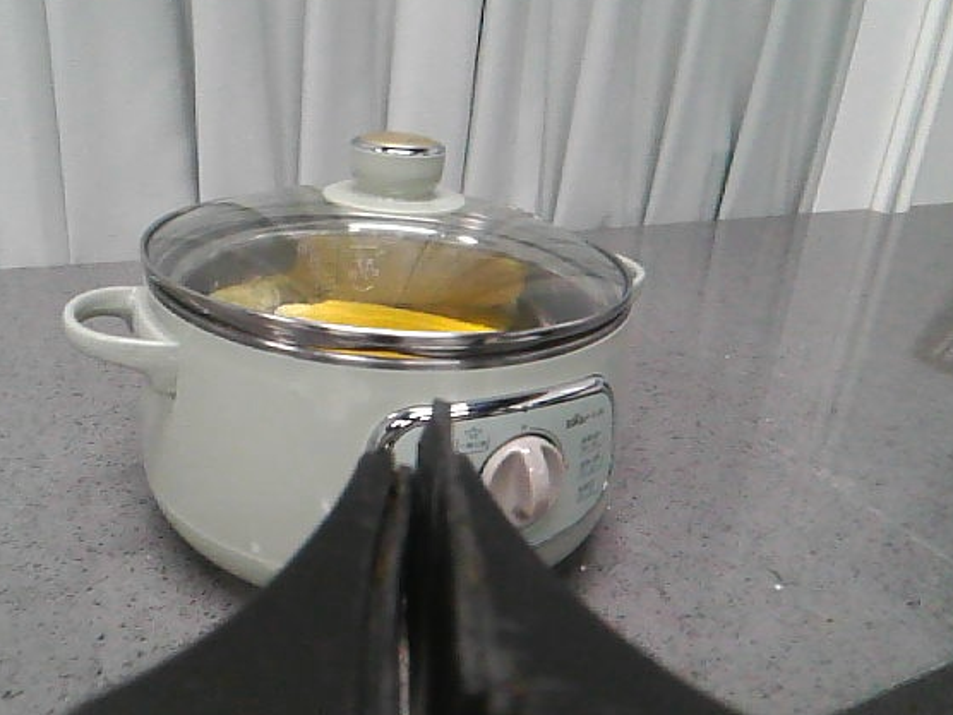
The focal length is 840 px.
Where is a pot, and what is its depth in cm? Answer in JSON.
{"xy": [348, 359], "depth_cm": 31.7}
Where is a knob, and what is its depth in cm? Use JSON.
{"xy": [523, 470], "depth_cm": 33.1}
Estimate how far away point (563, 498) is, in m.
0.35
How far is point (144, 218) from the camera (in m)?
0.79
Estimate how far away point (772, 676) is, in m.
0.36
